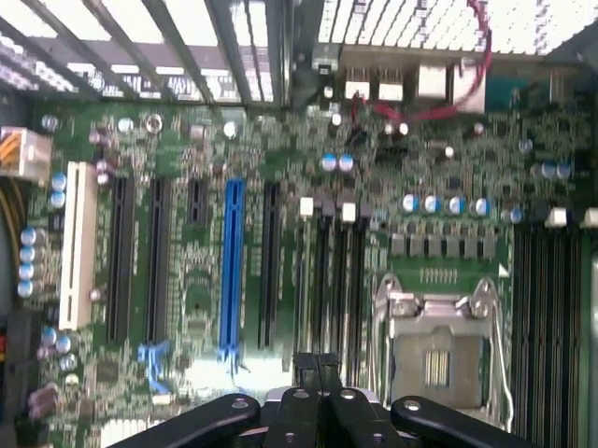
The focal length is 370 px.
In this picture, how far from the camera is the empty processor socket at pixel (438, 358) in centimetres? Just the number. 20.5
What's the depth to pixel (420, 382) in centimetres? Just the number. 20.4
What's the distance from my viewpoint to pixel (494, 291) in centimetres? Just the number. 20.9
